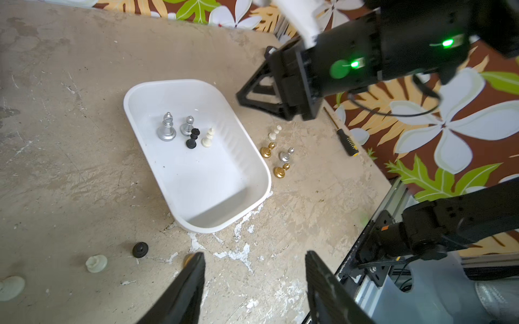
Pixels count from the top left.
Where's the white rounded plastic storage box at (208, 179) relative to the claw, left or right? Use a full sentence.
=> From the hand's current position, the white rounded plastic storage box at (208, 179) is to the left.
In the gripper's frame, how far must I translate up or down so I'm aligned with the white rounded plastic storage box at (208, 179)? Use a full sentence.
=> The gripper's vertical error to the white rounded plastic storage box at (208, 179), expressed in its own frame, is 8.9 cm down.
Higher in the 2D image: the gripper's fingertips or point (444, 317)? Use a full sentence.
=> In the 2D image, the gripper's fingertips appear higher than point (444, 317).
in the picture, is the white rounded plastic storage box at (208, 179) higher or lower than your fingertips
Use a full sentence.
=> The white rounded plastic storage box at (208, 179) is higher in the picture.
